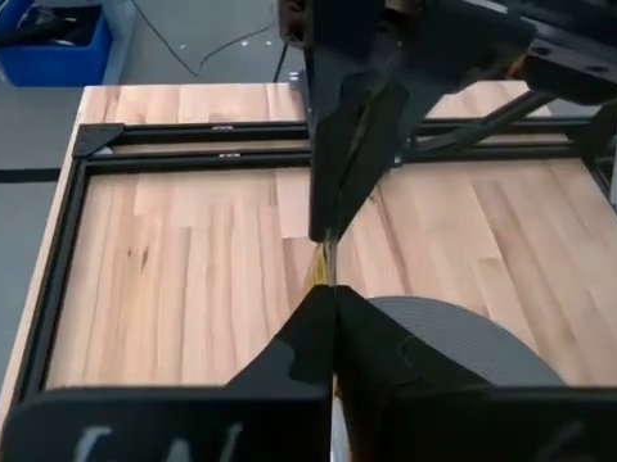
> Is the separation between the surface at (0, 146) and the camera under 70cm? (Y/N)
N.
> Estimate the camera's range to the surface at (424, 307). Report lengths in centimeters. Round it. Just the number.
48
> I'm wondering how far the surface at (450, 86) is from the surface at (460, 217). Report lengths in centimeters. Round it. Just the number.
47
